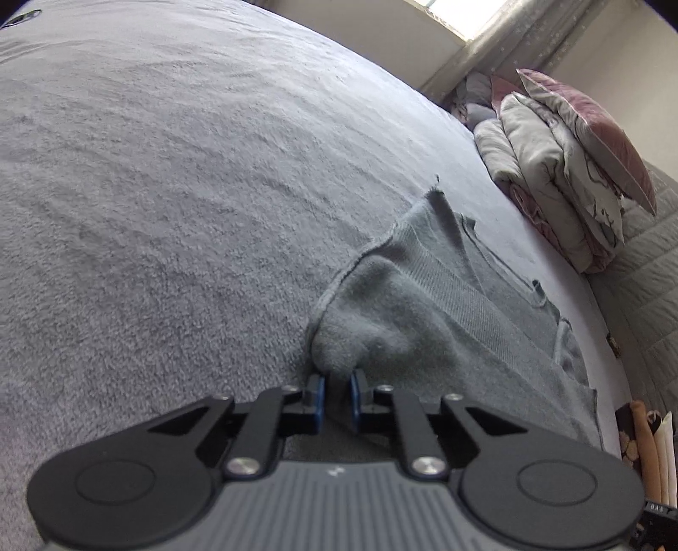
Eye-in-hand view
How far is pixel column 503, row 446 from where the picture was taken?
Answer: approx. 0.061 m
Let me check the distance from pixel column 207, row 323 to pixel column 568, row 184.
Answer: approx. 0.894 m
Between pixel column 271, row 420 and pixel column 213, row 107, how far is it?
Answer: approx. 0.301 m
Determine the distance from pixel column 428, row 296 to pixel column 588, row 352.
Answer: approx. 0.511 m
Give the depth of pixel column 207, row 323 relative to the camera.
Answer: approx. 0.146 m
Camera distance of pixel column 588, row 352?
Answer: approx. 0.480 m
